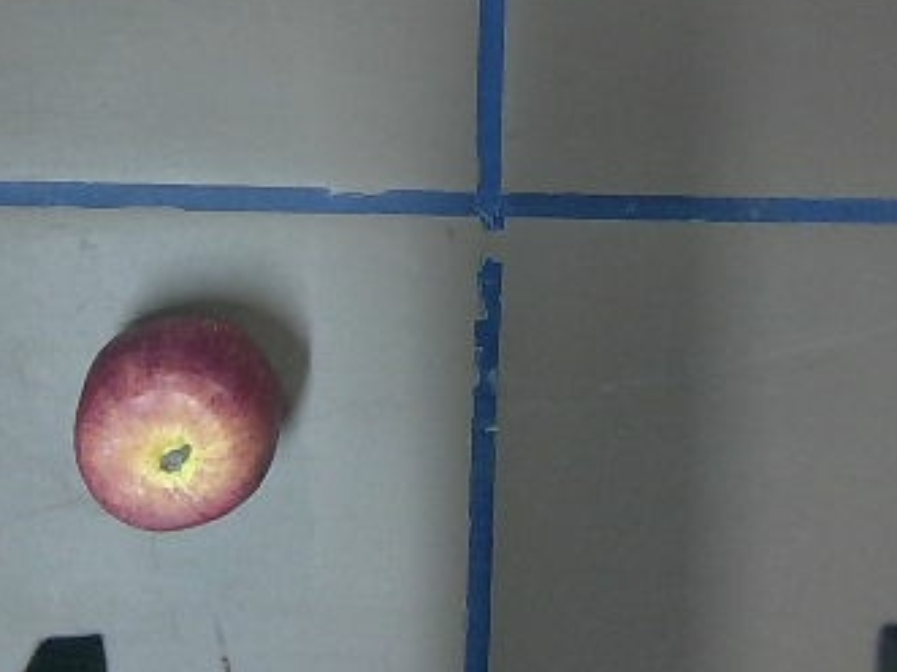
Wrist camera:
Find the true width of the red apple at pixel [177, 429]. I need it in cm.
7.2 cm or so.

If I'm looking through this camera, how far away is the red apple at pixel [177, 429]? I need it in cm.
Estimated at 43.8 cm.

